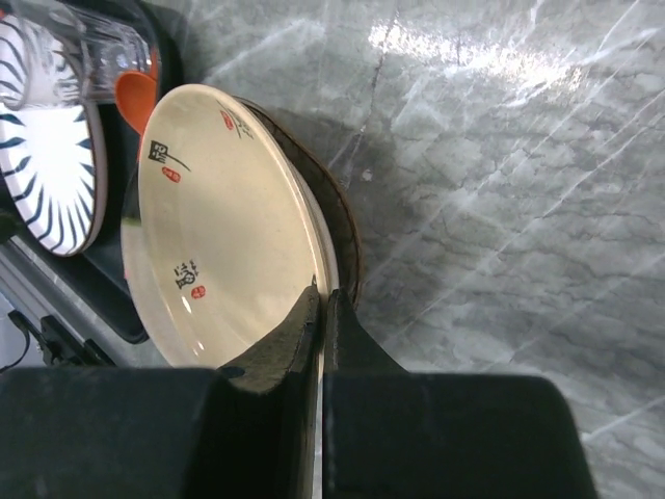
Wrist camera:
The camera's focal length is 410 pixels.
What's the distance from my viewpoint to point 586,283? 14.7 cm
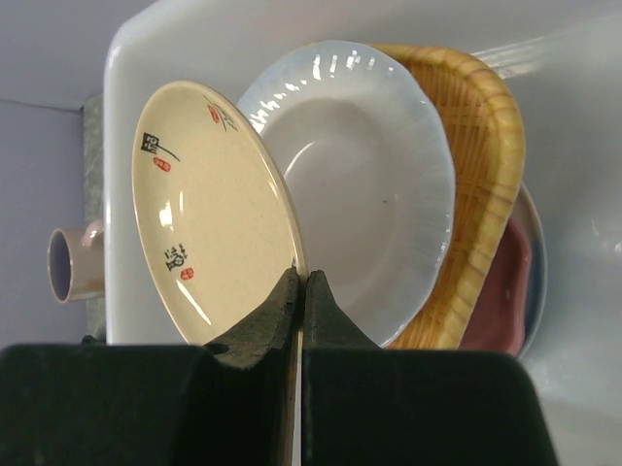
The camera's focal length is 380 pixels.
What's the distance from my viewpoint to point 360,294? 19.3 cm
